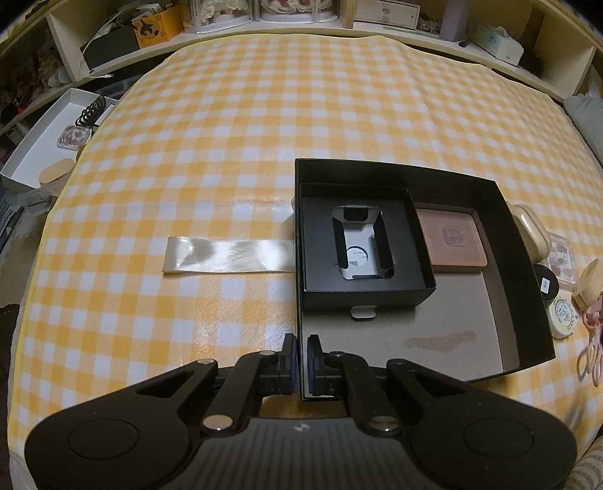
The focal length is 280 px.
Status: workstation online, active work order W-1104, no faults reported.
### What distance is there between the large black open cardboard box at x=507, y=251 and the spot at pixel x=413, y=341? (in inches)
about 4.8 in

### Would you say the large black open cardboard box at x=507, y=251 is behind the spot at pixel x=230, y=105, depth-wise, from the camera's view?
no

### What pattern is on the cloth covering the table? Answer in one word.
Checked

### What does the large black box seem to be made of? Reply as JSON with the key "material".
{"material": "cardboard"}

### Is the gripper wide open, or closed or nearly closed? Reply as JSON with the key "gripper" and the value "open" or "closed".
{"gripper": "closed"}

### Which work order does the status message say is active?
The active work order is W-1104.

